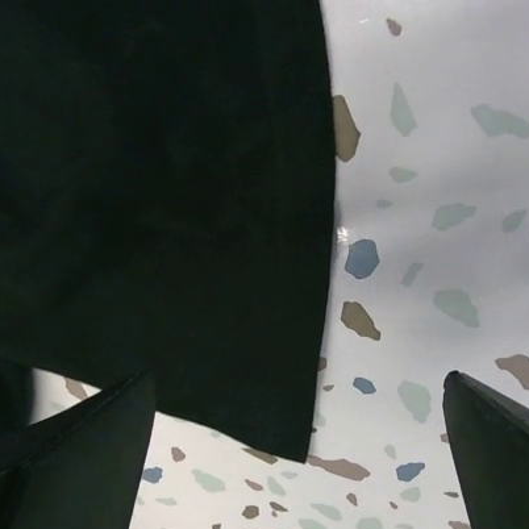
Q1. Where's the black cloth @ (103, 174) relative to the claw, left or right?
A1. Left

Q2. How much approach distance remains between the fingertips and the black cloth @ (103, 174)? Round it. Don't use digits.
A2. Nine centimetres

